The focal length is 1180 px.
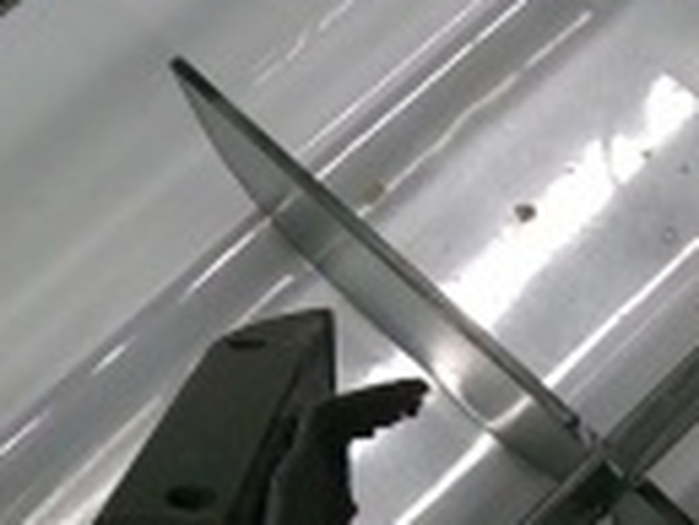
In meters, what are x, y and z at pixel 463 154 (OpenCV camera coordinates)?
(0.014, -0.013, 0.141)

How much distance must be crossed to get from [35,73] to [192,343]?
4.6 cm

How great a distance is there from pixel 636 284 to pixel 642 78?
0.027 metres

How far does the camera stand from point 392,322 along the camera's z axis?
12.4cm

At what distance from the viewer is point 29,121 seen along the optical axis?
6.12 inches

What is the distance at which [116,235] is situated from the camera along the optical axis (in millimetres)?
145

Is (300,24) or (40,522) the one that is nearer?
(40,522)

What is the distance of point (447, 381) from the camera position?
0.125 metres

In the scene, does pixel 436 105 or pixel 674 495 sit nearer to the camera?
pixel 674 495

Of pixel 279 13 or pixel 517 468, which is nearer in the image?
pixel 517 468

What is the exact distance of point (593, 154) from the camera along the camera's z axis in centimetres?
13.8

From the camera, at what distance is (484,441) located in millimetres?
124

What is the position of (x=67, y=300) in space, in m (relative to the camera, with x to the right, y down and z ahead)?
(-0.032, 0.005, 0.142)

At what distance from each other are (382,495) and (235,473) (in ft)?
0.214

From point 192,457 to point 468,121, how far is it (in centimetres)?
8.7

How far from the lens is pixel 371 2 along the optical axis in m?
0.153

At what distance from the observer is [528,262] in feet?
0.436

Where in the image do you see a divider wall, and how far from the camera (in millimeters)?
(392, 289), 115 millimeters
